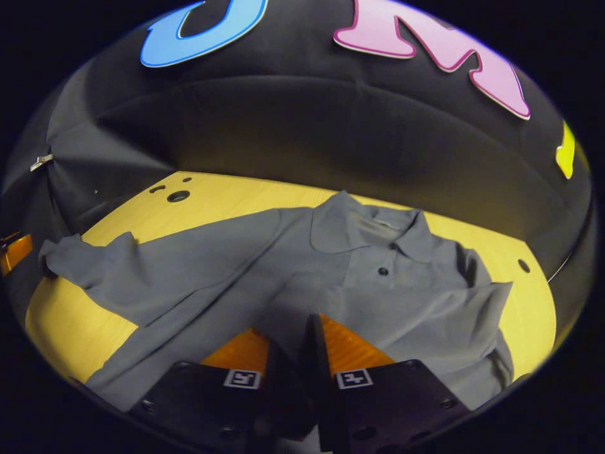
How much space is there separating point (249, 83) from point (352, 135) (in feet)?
0.65

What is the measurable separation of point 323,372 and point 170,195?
0.46 metres

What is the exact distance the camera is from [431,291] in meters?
0.21

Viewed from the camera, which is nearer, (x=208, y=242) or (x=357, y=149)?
(x=208, y=242)

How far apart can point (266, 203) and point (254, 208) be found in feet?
0.09

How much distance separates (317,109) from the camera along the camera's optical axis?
0.27m

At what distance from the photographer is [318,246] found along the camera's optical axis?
0.927 ft

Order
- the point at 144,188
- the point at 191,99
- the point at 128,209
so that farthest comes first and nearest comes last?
the point at 144,188, the point at 128,209, the point at 191,99

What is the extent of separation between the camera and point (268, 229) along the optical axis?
306 mm

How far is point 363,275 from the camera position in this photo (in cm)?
24.4

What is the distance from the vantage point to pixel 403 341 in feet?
0.49

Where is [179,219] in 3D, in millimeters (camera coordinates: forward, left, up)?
(313, 218, 17)

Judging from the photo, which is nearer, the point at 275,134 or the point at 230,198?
the point at 275,134

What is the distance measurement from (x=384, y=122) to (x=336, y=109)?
80 millimetres

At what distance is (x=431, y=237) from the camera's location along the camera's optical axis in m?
0.31

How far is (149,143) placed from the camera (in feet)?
1.18

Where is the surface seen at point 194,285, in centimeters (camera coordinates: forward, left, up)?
(20.5, 12.7, -7.8)
